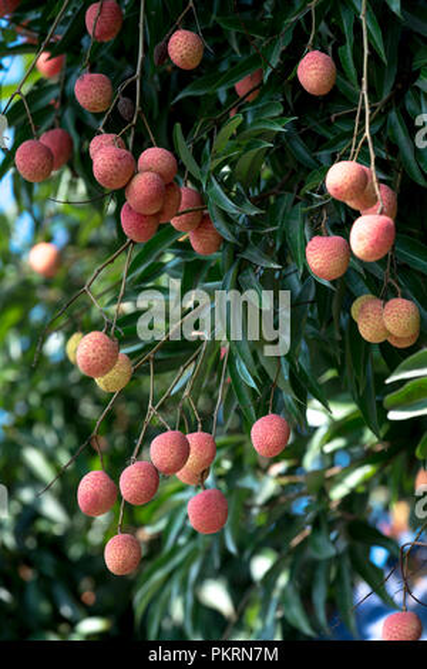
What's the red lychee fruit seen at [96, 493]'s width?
Probably around 2.9 centimetres.
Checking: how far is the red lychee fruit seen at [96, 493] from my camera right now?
101.6 centimetres or so.
